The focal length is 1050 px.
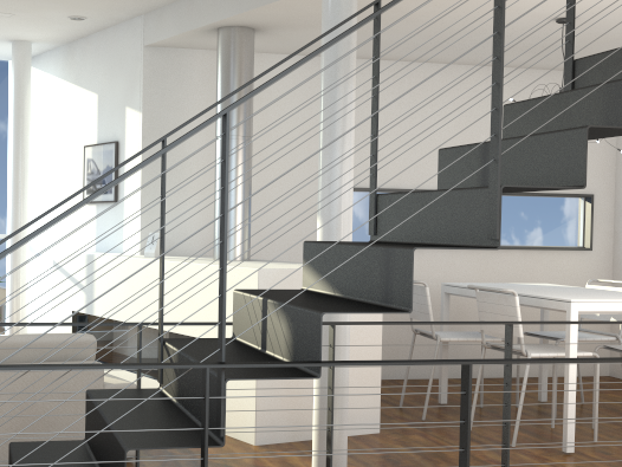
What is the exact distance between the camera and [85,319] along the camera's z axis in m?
6.76

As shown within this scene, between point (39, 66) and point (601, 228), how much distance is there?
4.53 m

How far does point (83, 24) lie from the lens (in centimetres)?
709

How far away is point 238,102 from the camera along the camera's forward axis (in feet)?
8.46

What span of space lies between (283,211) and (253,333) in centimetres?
383

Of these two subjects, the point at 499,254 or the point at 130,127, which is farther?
the point at 499,254

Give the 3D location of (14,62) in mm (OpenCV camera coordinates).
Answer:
(-2219, -1287, 7734)

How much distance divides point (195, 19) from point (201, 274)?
1.65 meters

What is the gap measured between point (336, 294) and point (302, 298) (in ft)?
0.54

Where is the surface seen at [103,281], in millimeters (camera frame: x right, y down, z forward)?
(-1300, 303, 6481)

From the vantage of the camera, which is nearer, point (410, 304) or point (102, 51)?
point (410, 304)

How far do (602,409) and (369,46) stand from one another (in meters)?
2.64

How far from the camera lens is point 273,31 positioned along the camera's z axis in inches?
245

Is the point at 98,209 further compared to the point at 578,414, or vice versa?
the point at 98,209

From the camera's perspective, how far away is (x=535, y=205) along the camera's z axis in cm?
775

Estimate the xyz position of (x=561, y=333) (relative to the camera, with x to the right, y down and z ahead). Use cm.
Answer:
(146, 59, 629)

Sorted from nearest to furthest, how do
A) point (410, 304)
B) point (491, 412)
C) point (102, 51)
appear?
point (410, 304), point (491, 412), point (102, 51)

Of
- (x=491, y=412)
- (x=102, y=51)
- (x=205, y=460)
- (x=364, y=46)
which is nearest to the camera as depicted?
(x=205, y=460)

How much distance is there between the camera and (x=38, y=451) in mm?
3184

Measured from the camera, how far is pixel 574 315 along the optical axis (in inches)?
197

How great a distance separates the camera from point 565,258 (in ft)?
25.4

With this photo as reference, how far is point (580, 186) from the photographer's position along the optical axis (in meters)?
2.90

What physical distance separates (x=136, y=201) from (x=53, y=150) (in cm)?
160
